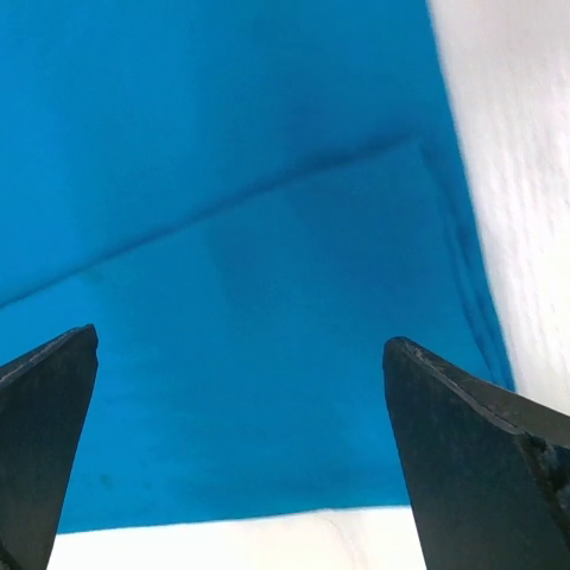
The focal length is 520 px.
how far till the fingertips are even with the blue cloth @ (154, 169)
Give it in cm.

The blue cloth @ (154, 169) is 11.1 cm ahead.

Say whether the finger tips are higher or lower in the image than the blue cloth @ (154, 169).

The finger tips are lower in the image.

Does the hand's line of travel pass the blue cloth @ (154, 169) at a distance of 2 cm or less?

Nope

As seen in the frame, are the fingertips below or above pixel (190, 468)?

The fingertips appear above pixel (190, 468) in the frame.

